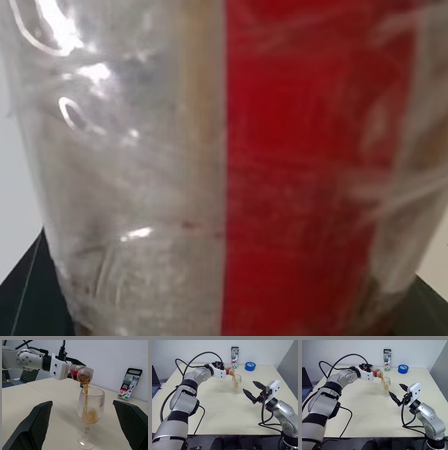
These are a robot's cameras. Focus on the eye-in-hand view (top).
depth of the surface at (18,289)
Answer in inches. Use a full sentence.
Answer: The camera is separated from the surface at (18,289) by 2.6 inches.
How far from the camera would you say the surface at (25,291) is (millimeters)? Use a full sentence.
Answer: The surface at (25,291) has a depth from the camera of 67 millimeters.
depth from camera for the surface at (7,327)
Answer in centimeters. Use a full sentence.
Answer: The range from the camera to the surface at (7,327) is 6.2 centimeters.
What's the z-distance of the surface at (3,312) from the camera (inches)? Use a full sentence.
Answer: The estimated depth of the surface at (3,312) from the camera is 2.5 inches.
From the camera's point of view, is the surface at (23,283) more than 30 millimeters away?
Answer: yes
